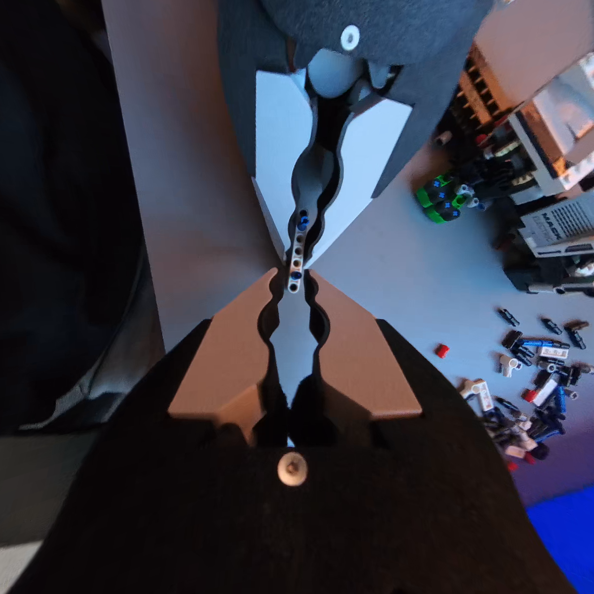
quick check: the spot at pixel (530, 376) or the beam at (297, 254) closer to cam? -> Between the spot at pixel (530, 376) and the beam at (297, 254), the lens is nearest to the beam at (297, 254).
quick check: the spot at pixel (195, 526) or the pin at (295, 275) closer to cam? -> Between the spot at pixel (195, 526) and the pin at (295, 275), the lens is nearest to the spot at pixel (195, 526).
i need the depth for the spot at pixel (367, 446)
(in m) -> Relative to the camera, the spot at pixel (367, 446) sits at a depth of 0.057 metres.
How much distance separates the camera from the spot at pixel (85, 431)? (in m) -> The distance between the lens and the spot at pixel (85, 431) is 0.215 metres.
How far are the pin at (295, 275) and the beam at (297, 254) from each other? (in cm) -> The 3D distance between the pin at (295, 275) and the beam at (297, 254) comes to 1.4 centimetres.
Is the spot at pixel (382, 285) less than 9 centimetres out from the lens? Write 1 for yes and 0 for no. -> 0
